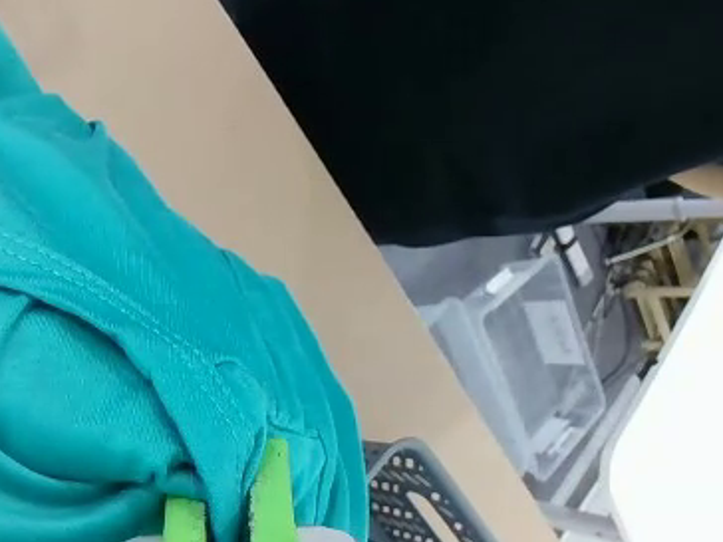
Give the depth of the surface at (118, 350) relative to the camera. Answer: I'd say 0.130 meters.
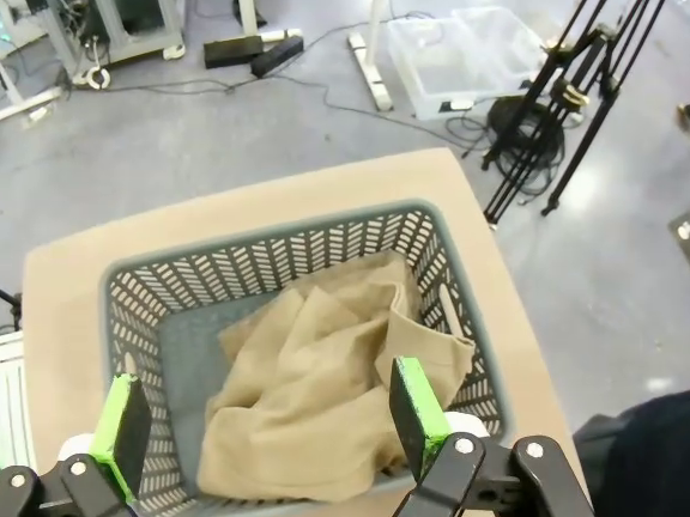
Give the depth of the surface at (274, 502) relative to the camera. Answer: I'd say 0.291 meters.
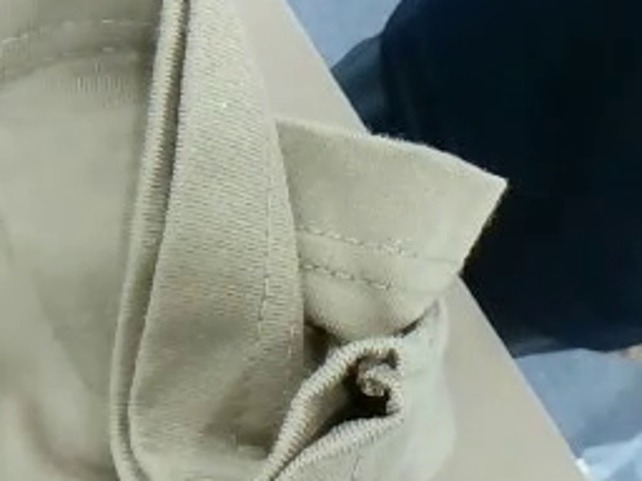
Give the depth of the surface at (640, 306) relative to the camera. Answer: I'd say 0.576 meters.
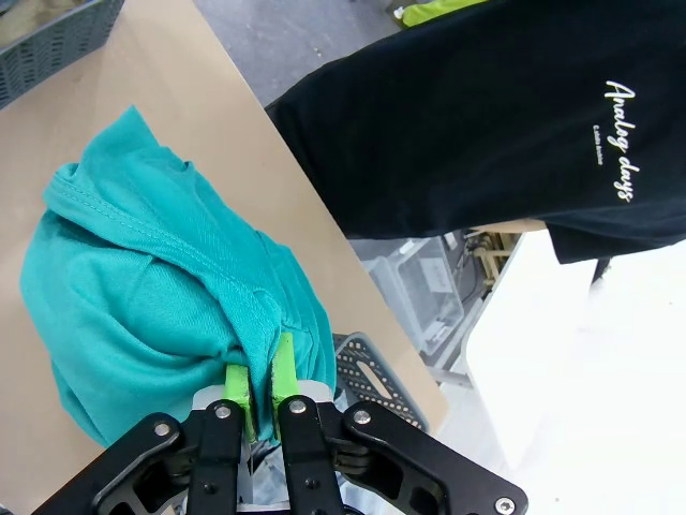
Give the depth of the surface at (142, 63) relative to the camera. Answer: I'd say 0.376 meters.
